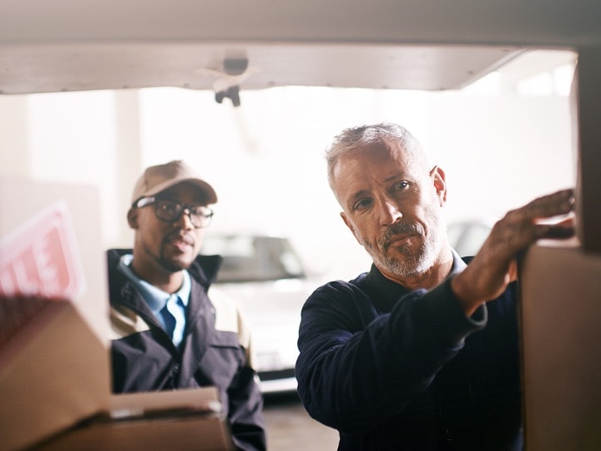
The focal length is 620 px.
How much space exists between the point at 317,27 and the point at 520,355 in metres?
0.55

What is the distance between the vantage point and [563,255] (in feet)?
2.66

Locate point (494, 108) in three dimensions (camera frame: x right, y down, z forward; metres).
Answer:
(0.33, -0.20, 1.06)

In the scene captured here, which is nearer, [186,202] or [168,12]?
[168,12]

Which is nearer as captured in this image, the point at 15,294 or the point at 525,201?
the point at 15,294

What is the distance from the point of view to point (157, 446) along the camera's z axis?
0.81 meters

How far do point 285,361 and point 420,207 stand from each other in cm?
34

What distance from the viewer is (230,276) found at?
1077mm

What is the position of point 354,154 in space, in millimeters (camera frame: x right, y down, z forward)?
(85, -111, 977)

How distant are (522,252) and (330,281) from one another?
0.31 m

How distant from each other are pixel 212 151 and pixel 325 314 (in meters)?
0.32

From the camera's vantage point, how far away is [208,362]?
958mm

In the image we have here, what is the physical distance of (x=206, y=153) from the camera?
3.26 ft

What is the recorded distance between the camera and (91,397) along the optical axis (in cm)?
82

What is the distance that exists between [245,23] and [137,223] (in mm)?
337

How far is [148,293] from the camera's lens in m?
0.96

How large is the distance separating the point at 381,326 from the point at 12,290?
0.49 metres

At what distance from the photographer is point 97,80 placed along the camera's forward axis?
888mm

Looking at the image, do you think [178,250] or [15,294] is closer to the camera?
[15,294]

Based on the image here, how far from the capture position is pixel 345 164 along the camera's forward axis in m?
0.98

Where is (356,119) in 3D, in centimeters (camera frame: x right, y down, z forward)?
(9, -16, 96)
